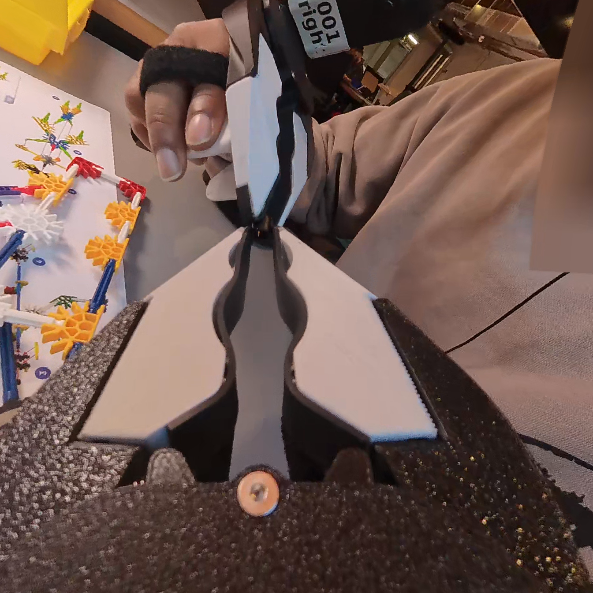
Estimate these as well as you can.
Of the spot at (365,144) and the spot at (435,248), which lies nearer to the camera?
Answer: The spot at (435,248).
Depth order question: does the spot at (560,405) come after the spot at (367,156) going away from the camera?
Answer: No.
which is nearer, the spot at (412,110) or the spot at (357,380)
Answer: The spot at (357,380).
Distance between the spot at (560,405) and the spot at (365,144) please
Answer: Approximately 310 millimetres.
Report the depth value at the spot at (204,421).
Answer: Approximately 69 millimetres.
